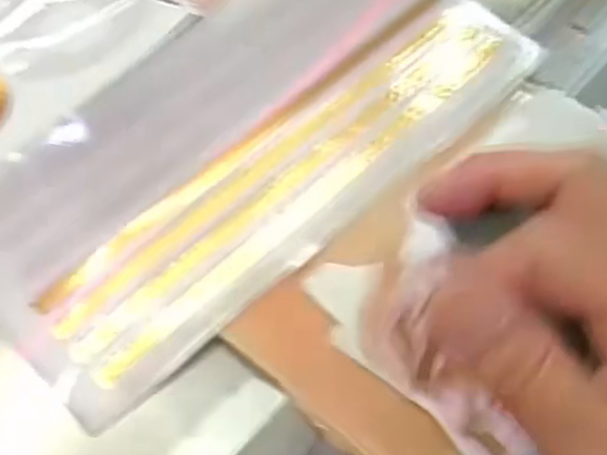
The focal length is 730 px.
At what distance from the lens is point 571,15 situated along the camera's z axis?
0.468 metres

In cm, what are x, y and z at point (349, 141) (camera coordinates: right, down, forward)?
(2.3, -4.4, 39.9)

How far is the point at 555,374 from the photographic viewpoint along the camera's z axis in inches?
7.25

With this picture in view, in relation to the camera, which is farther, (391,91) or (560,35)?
(560,35)

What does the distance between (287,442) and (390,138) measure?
0.172 meters

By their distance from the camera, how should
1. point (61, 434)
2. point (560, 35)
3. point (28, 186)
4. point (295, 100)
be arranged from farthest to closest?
1. point (560, 35)
2. point (295, 100)
3. point (28, 186)
4. point (61, 434)

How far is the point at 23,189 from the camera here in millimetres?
350

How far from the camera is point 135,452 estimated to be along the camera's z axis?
32.1cm

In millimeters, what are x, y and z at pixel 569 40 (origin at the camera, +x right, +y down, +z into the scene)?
(150, -105, 458)

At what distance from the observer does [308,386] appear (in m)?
0.329

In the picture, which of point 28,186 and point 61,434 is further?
point 28,186

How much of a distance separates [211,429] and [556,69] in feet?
0.920

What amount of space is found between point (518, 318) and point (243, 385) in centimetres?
17.8

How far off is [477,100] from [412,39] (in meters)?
0.051

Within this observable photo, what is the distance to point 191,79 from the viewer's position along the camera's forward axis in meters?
0.391

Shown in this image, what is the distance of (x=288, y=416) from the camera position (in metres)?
0.323

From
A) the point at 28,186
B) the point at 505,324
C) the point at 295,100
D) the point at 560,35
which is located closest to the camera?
the point at 505,324

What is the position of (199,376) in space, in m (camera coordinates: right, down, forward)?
(-0.050, 0.071, 0.338)

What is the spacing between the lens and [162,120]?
15.05 inches

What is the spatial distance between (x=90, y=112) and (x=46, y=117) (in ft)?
0.075

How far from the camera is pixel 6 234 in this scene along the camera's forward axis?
34.0cm

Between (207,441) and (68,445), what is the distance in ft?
0.212
